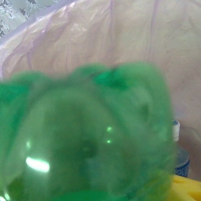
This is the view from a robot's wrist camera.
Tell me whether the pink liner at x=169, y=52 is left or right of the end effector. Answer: Right.
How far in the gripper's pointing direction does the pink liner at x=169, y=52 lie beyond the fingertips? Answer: 8.6cm.
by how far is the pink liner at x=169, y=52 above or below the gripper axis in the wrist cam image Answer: Up by 5.0cm.
